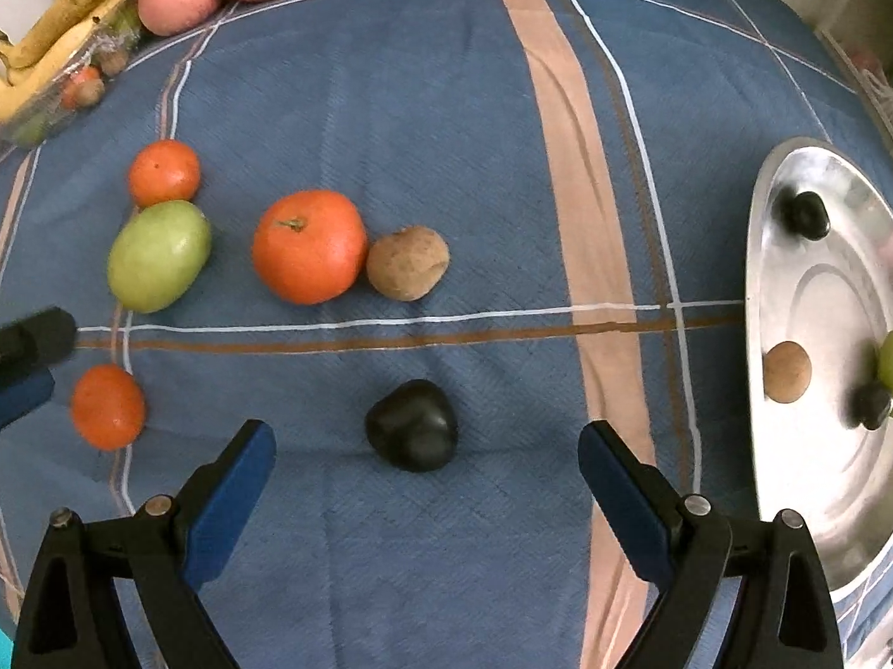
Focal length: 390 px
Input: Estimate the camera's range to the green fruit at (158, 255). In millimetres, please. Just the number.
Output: 119
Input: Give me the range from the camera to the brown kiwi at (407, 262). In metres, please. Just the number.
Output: 0.121
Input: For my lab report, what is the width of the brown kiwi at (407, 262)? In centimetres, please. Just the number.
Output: 2.7
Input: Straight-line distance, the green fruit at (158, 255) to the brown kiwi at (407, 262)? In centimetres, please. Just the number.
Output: 9.3
